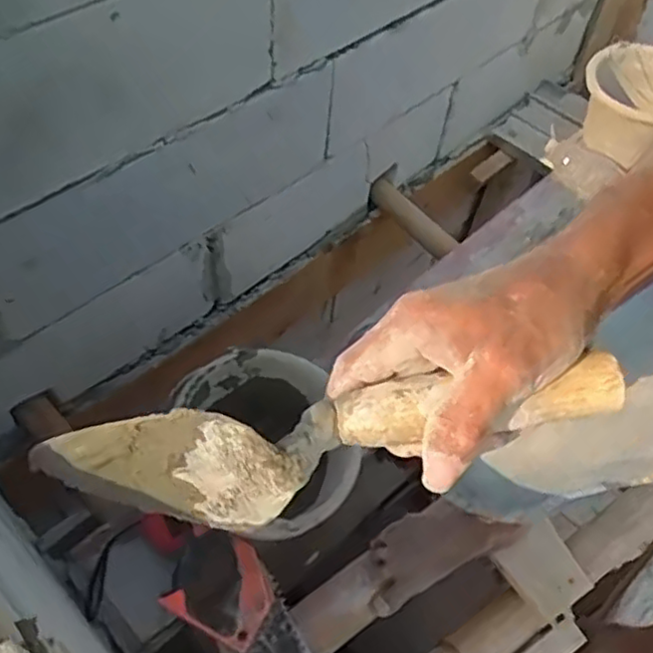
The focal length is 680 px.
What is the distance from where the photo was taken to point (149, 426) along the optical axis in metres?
0.29

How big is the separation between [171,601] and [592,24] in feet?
5.29

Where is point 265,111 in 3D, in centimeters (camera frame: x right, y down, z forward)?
(-8.8, -31.0, 98.7)

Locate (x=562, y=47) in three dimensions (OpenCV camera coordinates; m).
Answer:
(0.586, -0.692, 1.693)

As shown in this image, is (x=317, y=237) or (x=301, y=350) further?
(x=301, y=350)

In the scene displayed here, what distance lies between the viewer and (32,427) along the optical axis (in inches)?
43.24

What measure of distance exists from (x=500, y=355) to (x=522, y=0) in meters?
1.30

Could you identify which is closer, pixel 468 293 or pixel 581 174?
pixel 468 293

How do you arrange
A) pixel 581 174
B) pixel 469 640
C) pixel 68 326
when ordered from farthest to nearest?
pixel 581 174
pixel 68 326
pixel 469 640

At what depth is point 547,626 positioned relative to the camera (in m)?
0.89

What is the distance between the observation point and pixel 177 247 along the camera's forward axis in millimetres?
1052

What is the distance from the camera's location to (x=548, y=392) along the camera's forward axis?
1.013 feet

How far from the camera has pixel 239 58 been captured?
89.9 centimetres

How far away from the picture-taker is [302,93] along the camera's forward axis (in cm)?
102.1

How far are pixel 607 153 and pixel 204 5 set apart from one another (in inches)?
39.83

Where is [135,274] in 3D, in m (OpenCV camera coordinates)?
(-0.285, -0.078, 1.022)

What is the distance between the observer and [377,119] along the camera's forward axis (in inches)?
48.93

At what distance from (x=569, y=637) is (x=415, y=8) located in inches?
37.74

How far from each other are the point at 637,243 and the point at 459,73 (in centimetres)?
113.6

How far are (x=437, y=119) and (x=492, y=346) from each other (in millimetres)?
1206

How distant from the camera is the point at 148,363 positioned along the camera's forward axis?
3.980ft

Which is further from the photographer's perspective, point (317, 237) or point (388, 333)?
point (317, 237)

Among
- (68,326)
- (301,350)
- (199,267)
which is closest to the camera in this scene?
(68,326)
